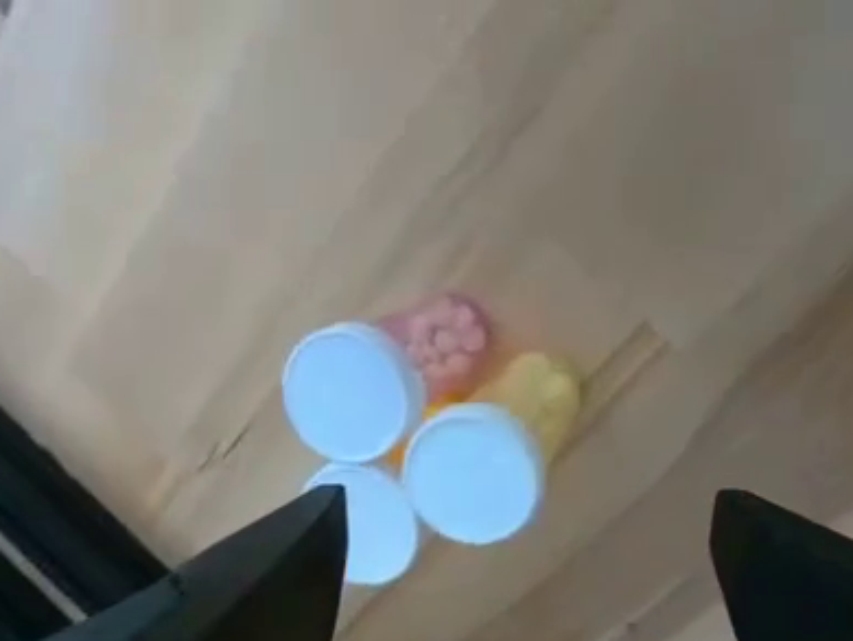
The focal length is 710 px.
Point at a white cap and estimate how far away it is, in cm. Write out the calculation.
Pixel: (351, 383)
Edge pixels: (302, 340), (397, 443)
Size in pixels = √((397 - 302)² + (443 - 340)²) = 140 px
Physical size ≈ 2.7 cm
Distance from the camera = focal length × physical size / size in pixels = 710 × 2.7 / 140 = 13.7 cm
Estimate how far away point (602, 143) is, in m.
0.171
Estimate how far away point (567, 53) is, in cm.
16.7
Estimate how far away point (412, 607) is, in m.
0.228
